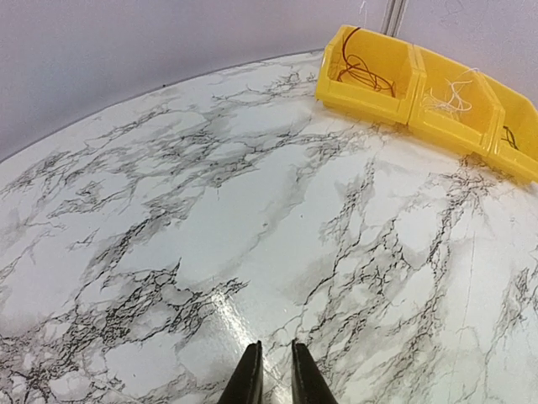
(1) Which way should I jog the tool to line it up with the yellow bin near (466, 132), left or right?
Solution: right
(2) what's the forward distance to the yellow bin near (466, 132) from the fingertips along the approach axis
Report lengths in centimeters.
Solution: 24.5 cm
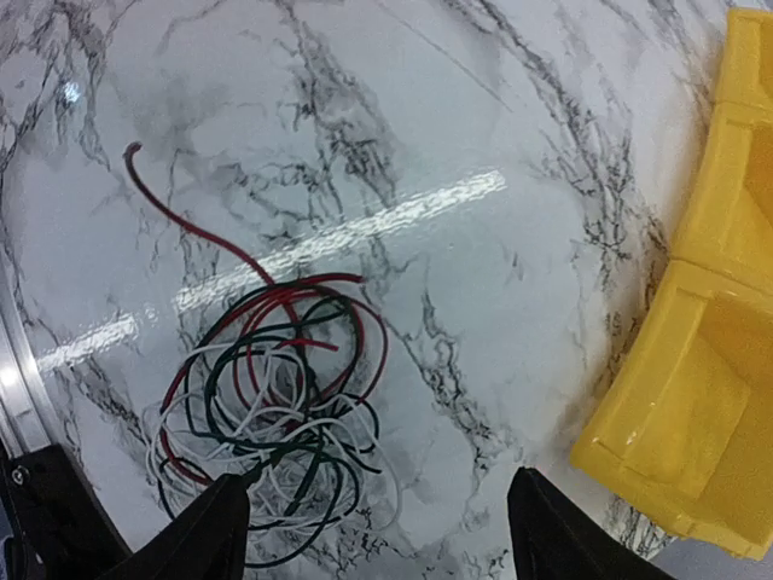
(3) Which way should I jog the tool to line it up with the yellow plastic three-compartment bin near (678, 438), left or right?
Solution: right
(4) what's the forward distance to the yellow plastic three-compartment bin near (678, 438) from the fingertips along the approach axis
Report lengths in centimeters.
Solution: 8.6 cm
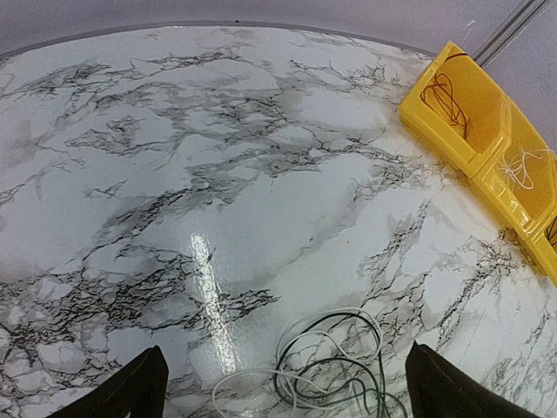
(5) Which way should I jog the tool to line it up with the yellow plastic three-compartment bin near (499, 134), left or right?
Solution: right
(6) what's the forward distance to the yellow plastic three-compartment bin near (499, 134) from the fingertips along the approach axis
Report lengths in centimeters.
Solution: 22.1 cm
